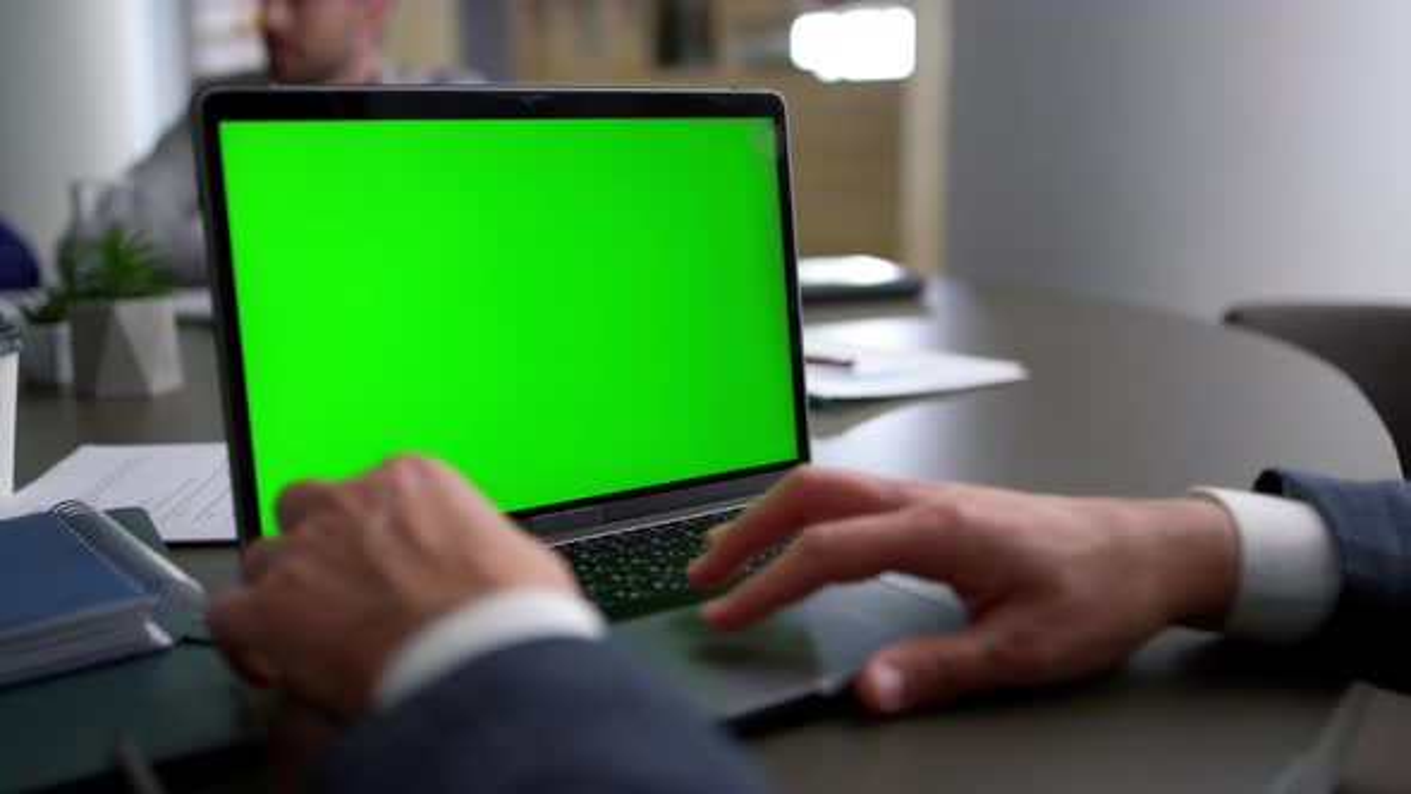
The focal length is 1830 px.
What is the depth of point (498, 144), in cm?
86.5
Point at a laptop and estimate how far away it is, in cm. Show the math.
Position in the image: (536, 338)
Edge pixels: (199, 101), (953, 625)
Size in the image = √((953 - 199)² + (625 - 101)²) = 918 px
Actual size ≈ 42.8 cm
Distance = focal length × actual size / size in the image = 1830 × 42.8 / 918 = 85.3 cm
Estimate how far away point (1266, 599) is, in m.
0.752
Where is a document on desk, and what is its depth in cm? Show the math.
Position in the image: (893, 369)
Edge pixels: (807, 364), (1027, 376)
Size in the image = √((1027 - 807)² + (376 - 364)²) = 220 px
Actual size ≈ 15.7 cm
Distance = focal length × actual size / size in the image = 1830 × 15.7 / 220 = 130.6 cm
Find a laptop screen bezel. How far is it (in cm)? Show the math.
Position in the image: (484, 111)
Edge pixels: (202, 192), (799, 326)
Size in the image = √((799 - 202)² + (326 - 192)²) = 612 px
Actual size ≈ 28.5 cm
Distance = focal length × actual size / size in the image = 1830 × 28.5 / 612 = 85.2 cm
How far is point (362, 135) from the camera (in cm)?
82.1
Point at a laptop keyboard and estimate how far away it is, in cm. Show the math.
Position in the image: (646, 565)
Edge pixels: (579, 579), (776, 551)
Size in the image = √((776 - 579)² + (579 - 551)²) = 199 px
Actual size ≈ 8.8 cm
Distance = focal length × actual size / size in the image = 1830 × 8.8 / 199 = 80.9 cm
